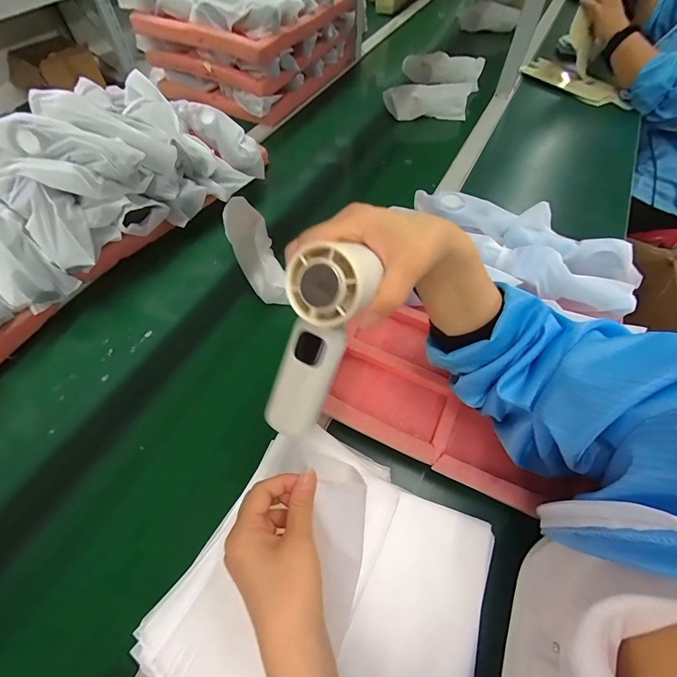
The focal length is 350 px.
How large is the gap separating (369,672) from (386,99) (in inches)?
39.29

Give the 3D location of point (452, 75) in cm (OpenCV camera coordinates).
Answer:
(29.2, -67.5, 90.0)

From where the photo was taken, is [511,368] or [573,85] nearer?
[511,368]

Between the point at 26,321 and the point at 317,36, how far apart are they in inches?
32.41

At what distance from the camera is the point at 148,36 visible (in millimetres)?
776

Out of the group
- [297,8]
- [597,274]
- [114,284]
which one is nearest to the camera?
[597,274]

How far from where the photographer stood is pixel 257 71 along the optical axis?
0.72m

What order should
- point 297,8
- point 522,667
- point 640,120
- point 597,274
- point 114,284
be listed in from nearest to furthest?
point 522,667 → point 597,274 → point 114,284 → point 297,8 → point 640,120

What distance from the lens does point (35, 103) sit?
1.693 feet

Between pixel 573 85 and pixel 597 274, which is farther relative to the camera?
pixel 573 85

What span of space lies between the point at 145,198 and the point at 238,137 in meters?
0.21

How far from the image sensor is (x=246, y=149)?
62.8cm

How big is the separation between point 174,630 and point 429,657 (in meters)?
0.23

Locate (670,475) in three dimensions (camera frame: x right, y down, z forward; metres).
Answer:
(0.183, 0.075, 0.193)

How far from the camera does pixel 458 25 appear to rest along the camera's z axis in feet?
3.51

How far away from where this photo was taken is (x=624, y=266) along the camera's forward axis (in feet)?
1.56

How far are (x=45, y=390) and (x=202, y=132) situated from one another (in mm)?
535

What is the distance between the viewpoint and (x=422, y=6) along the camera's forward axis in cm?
125.0

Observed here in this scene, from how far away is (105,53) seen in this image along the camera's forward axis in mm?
2048

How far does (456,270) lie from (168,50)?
2.951 feet

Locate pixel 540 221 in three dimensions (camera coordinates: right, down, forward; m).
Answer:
(0.297, -0.171, 0.516)

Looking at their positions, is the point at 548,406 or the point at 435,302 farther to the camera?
the point at 435,302

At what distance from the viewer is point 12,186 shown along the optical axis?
48.5 cm
